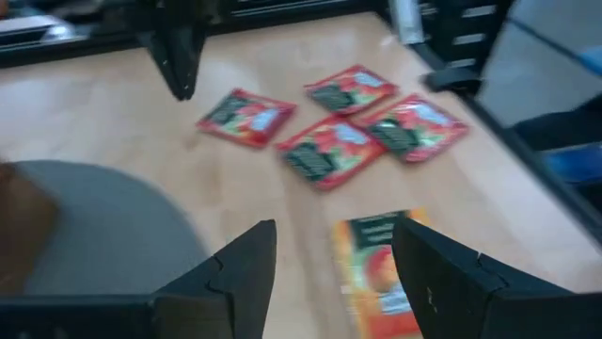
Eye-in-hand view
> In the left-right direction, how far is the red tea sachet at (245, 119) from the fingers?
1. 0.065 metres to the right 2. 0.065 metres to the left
2
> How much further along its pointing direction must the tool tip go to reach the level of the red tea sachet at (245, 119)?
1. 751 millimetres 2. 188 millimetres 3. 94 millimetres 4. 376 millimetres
2
